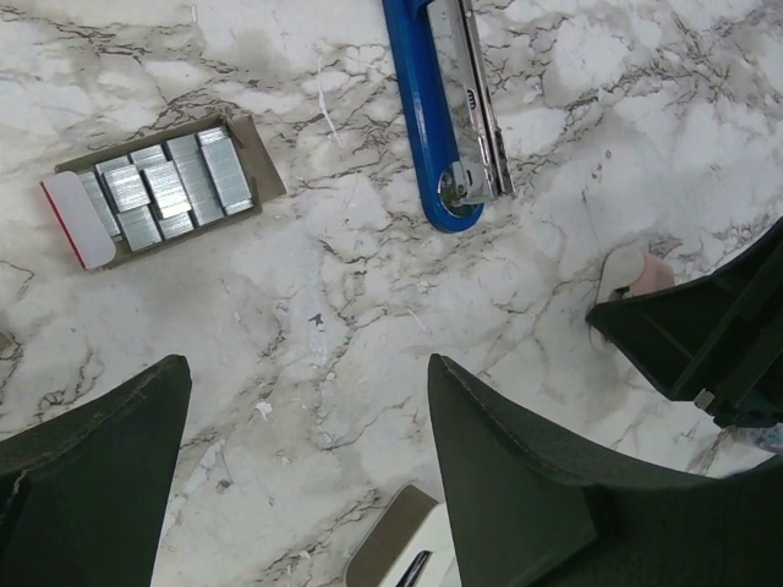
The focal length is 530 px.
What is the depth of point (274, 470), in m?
0.242
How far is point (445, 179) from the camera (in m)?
0.262
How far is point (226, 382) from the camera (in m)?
0.228
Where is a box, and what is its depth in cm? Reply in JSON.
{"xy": [102, 241], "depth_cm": 18.3}
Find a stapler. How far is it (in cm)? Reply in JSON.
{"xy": [459, 184], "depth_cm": 25.7}
